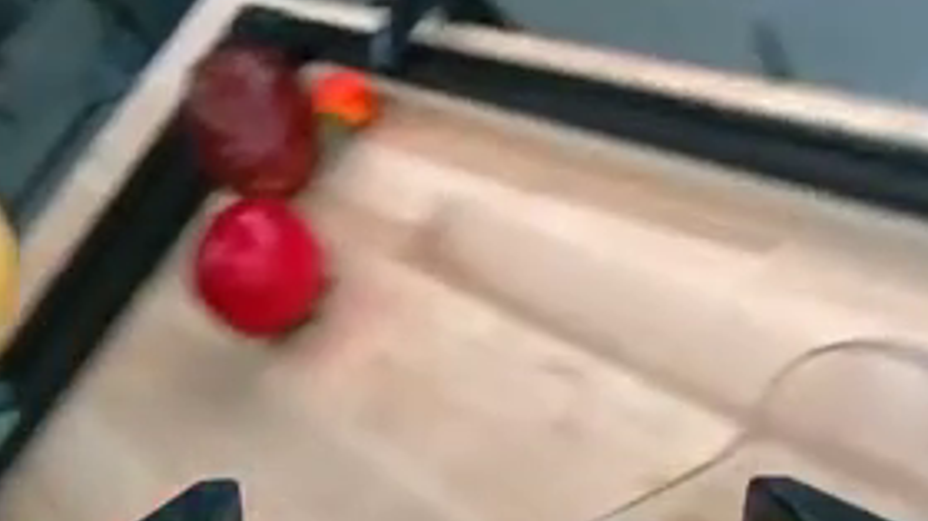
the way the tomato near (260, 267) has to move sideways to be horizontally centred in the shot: right.
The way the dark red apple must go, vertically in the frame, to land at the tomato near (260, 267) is down.
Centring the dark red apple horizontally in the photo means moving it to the right.
